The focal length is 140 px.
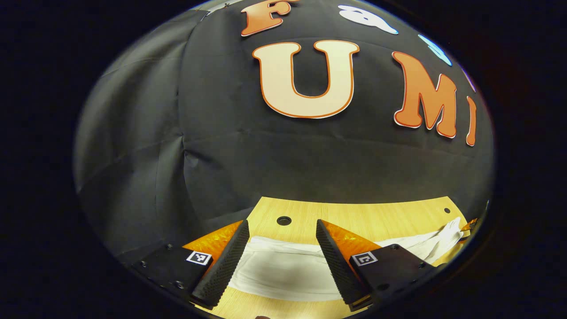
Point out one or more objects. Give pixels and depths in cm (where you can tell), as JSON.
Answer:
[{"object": "trousers", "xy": [283, 270]}, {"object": "black booth wall", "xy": [274, 150], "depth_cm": 37.1}]

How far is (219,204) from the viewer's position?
1.561 feet

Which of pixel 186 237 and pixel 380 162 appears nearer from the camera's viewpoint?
pixel 380 162

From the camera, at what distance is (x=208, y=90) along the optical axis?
0.313 m

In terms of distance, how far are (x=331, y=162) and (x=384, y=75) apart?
0.977 feet

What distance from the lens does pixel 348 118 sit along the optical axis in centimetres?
28.3

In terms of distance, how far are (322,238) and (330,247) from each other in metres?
0.022

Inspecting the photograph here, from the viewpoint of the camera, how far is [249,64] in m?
0.279

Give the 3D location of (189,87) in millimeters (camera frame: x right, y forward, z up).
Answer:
(-280, 295, 254)

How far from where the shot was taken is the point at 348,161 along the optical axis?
32.4cm

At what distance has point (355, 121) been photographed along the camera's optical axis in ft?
0.923

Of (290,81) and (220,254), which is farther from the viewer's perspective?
(290,81)

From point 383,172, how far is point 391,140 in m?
0.097

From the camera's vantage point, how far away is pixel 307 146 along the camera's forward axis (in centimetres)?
34.2

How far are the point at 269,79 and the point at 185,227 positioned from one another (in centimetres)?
67.8

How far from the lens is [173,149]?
36.9 centimetres

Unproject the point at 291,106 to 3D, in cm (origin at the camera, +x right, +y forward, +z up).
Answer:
(1.8, 30.2, 14.7)

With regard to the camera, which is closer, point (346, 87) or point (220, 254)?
point (220, 254)
